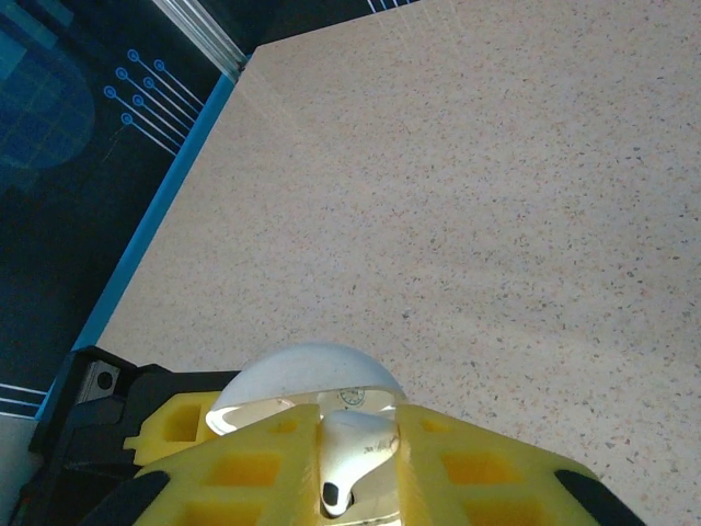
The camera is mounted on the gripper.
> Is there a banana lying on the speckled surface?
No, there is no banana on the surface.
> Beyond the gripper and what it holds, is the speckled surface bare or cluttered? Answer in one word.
Bare
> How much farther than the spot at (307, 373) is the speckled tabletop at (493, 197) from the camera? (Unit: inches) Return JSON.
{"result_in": 10.9}
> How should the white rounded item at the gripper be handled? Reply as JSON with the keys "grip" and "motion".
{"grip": "firm but gentle, on the narrow part", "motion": "slow and steady"}
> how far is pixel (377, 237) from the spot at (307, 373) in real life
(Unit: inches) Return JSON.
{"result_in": 13.1}
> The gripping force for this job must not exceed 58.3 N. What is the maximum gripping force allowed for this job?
58.3 N
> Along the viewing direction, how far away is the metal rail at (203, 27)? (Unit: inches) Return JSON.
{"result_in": 29.1}
